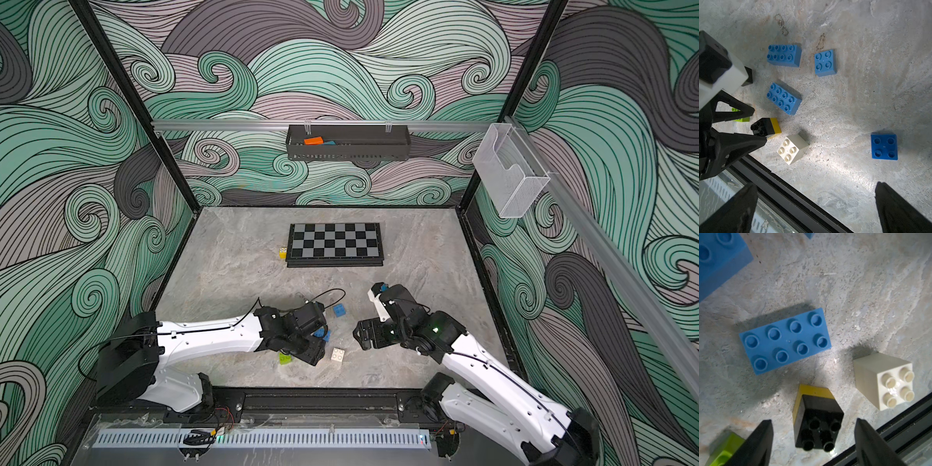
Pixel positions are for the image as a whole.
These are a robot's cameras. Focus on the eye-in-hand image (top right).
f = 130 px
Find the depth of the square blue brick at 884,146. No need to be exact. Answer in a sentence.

In this image, the depth of the square blue brick at 884,146 is roughly 0.18 metres.

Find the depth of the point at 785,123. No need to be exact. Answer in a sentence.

In this image, the depth of the point at 785,123 is roughly 0.25 metres.

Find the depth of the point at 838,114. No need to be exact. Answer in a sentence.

In this image, the depth of the point at 838,114 is roughly 0.22 metres.

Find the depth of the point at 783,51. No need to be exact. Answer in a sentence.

In this image, the depth of the point at 783,51 is roughly 0.23 metres.

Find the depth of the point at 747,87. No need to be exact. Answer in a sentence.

In this image, the depth of the point at 747,87 is roughly 0.29 metres.

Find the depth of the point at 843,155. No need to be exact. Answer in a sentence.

In this image, the depth of the point at 843,155 is roughly 0.22 metres.

